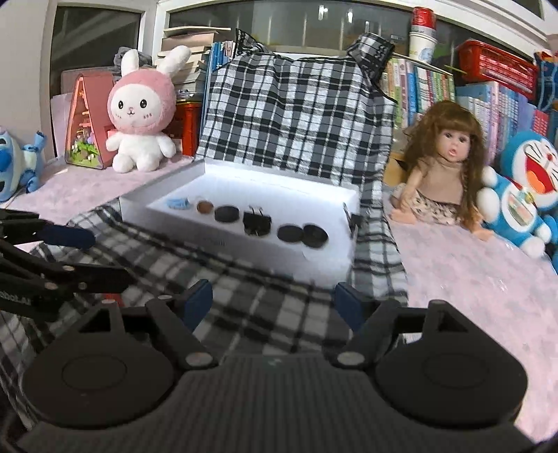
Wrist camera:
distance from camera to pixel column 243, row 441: 3.2 cm
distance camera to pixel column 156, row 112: 47.1 cm
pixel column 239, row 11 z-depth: 69.3 cm
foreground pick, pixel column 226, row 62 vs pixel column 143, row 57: pixel column 226, row 62
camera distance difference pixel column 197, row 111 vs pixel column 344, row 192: 13.0 cm
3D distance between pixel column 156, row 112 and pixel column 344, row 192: 41.3 cm
